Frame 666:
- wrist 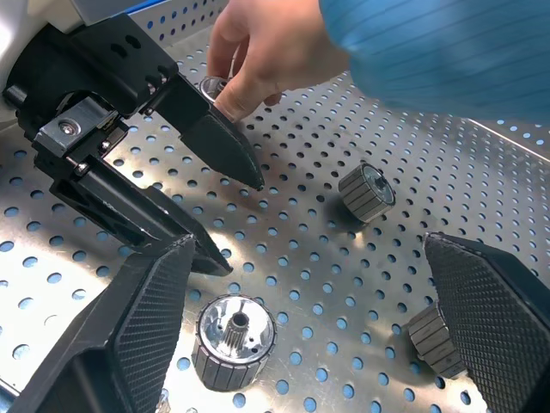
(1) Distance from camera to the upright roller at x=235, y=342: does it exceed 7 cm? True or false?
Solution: true
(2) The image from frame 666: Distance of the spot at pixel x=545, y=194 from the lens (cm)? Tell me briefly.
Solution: That's 37.4 cm.
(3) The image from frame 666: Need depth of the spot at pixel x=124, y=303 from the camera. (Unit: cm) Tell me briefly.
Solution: Roughly 6.3 cm from the viewpoint.
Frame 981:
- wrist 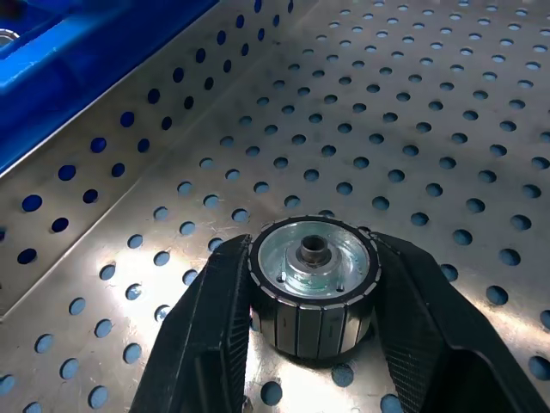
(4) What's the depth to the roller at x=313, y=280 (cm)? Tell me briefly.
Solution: Its depth is about 8.3 cm.
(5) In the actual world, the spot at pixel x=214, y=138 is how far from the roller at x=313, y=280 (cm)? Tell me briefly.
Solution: Close to 11.3 cm.
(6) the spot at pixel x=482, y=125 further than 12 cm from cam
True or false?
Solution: true
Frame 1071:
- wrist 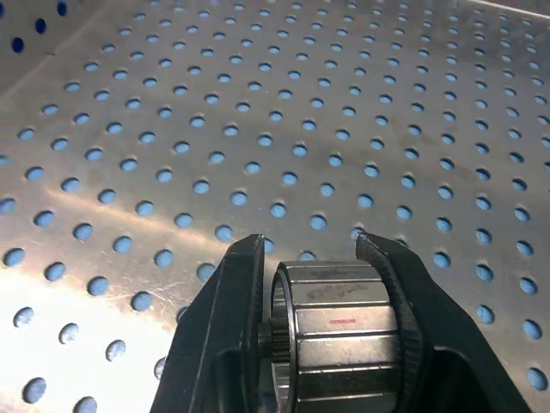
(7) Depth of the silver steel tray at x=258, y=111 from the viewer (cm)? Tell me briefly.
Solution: Its depth is about 16.4 cm.
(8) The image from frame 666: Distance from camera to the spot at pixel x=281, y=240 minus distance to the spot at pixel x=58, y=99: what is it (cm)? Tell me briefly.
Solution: I'd say 10.5 cm.
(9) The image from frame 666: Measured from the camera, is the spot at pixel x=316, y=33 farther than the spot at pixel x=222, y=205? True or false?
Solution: false
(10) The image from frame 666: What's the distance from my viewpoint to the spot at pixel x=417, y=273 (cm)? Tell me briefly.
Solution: Around 24.5 cm.
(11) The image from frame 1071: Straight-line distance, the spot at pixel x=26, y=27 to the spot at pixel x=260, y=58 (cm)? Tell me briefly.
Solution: 11.2 cm
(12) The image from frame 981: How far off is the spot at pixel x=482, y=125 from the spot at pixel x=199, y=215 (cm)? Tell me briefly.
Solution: About 13.8 cm.
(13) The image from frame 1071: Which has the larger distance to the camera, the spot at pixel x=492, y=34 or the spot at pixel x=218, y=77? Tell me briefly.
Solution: The spot at pixel x=492, y=34 is further.
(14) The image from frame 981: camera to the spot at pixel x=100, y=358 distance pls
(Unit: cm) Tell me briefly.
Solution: That's 11.8 cm.
